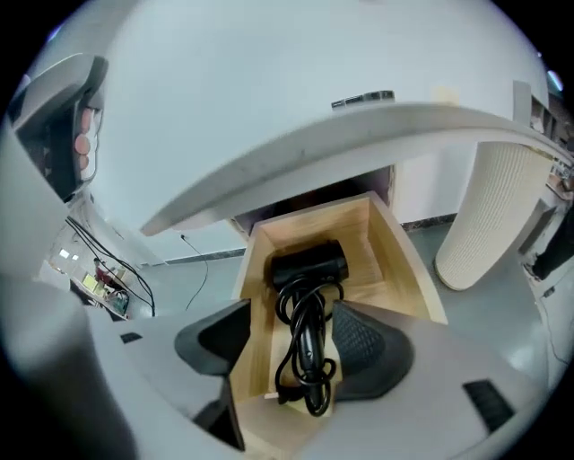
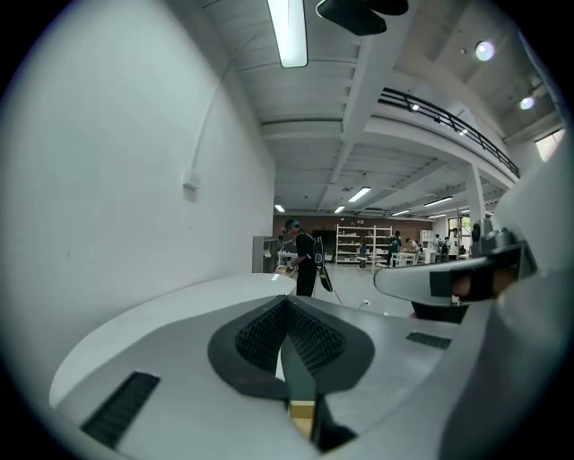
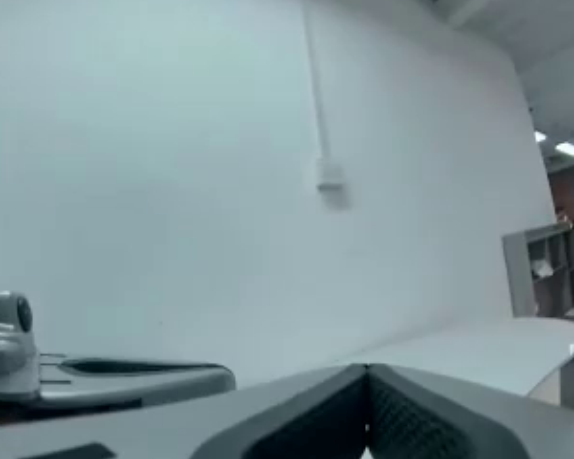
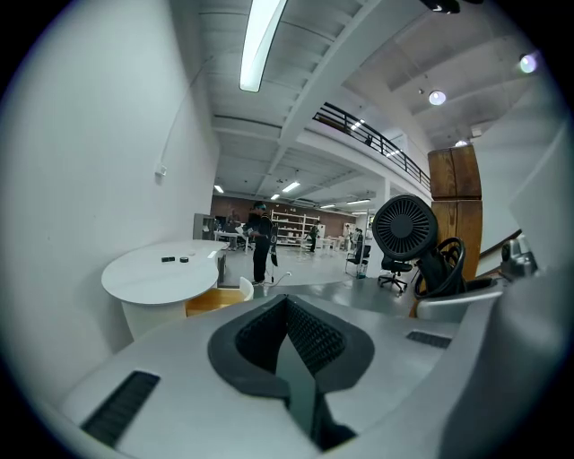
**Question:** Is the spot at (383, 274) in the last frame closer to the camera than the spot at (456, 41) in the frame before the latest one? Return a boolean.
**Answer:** False

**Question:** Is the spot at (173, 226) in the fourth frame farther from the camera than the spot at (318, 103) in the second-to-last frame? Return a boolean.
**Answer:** True

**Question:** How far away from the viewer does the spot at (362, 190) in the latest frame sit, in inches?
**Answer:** 167.2

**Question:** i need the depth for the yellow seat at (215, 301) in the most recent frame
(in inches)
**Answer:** 25.9

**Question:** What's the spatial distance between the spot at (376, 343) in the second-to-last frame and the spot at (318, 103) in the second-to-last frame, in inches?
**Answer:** 32.2

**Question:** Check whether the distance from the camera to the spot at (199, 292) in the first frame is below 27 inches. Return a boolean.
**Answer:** False

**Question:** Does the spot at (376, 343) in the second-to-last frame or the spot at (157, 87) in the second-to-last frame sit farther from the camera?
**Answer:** spot at (376, 343) in the second-to-last frame

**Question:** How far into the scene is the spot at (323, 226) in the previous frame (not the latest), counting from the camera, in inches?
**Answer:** 34.1

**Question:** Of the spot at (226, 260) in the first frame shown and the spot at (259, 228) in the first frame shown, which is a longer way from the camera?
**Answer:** spot at (226, 260) in the first frame shown

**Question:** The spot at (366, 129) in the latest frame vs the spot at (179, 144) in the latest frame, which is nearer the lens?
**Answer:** spot at (179, 144) in the latest frame

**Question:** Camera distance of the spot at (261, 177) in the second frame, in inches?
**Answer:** 70.1

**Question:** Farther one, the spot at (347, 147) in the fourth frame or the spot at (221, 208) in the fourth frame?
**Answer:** spot at (221, 208) in the fourth frame

